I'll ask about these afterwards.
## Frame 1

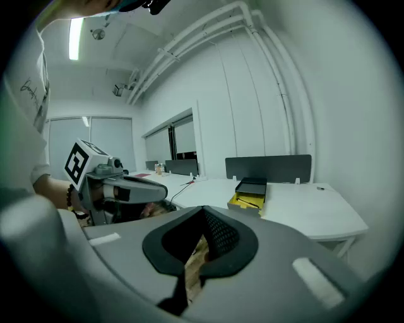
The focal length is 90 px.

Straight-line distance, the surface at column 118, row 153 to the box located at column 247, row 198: 3.0 m.
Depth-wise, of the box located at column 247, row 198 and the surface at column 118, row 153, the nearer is the box located at column 247, row 198.
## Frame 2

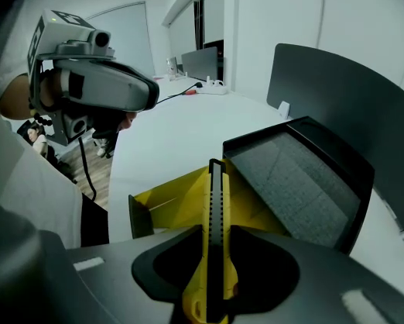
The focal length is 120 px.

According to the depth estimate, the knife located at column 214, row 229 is 0.1 m from the camera.
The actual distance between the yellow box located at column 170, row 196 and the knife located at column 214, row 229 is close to 0.1 m.
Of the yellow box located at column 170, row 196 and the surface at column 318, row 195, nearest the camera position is the surface at column 318, row 195.
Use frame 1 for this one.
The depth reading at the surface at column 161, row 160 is 2.2 m.
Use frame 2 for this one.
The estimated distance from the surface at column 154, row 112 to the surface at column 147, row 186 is 0.4 m.
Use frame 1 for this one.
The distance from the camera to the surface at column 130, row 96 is 1.9 m.
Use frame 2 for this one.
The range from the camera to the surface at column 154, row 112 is 0.5 m.
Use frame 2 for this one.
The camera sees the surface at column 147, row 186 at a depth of 0.2 m.
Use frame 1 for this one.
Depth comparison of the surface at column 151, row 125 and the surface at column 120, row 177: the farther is the surface at column 151, row 125.
